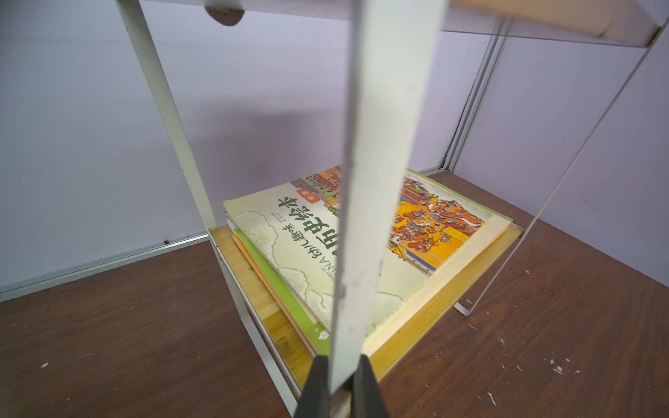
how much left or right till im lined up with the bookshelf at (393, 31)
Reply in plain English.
Looks like 0.8 cm right.
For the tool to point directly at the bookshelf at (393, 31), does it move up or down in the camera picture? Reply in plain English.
Up, in the image.
